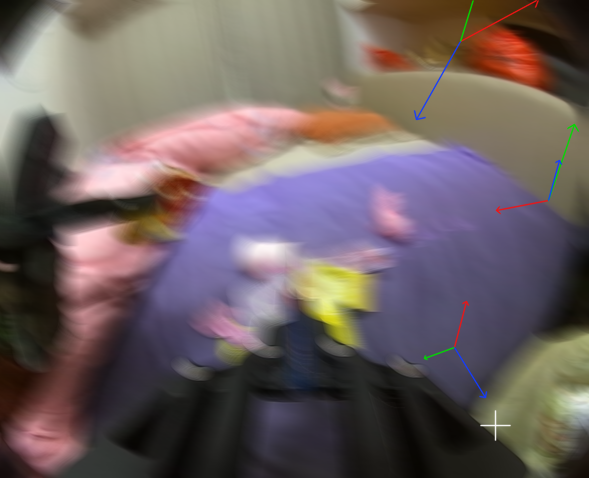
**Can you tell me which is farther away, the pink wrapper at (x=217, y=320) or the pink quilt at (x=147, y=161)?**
the pink quilt

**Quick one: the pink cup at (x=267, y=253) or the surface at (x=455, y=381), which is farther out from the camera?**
the pink cup at (x=267, y=253)

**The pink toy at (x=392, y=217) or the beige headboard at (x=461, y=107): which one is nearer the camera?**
the pink toy

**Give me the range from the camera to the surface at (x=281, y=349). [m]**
0.082 m

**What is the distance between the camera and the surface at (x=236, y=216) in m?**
0.439 m

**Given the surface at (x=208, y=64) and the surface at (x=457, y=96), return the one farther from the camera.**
the surface at (x=208, y=64)

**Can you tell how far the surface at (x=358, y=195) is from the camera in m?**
0.442 m

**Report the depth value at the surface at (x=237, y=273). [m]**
0.322 m

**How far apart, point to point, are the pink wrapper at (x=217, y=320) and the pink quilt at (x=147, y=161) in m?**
0.434 m

